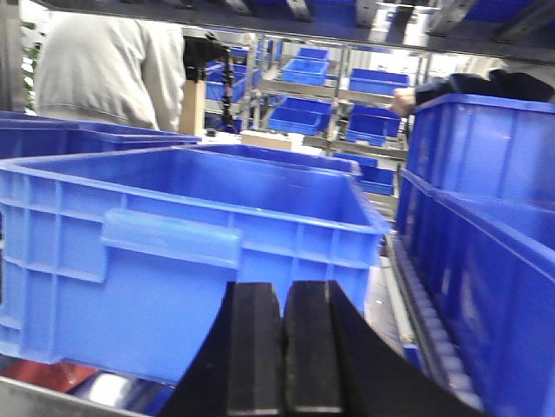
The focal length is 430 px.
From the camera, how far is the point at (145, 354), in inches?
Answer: Estimated at 14.3 inches.
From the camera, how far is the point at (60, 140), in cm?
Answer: Close to 79.7 centimeters.
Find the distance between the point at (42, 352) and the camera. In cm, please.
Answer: Somewhere near 36.9 centimeters.
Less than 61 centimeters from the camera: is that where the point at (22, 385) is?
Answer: yep
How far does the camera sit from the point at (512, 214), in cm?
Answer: 71.0 centimeters, roughly.
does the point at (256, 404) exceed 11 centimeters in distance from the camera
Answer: nope
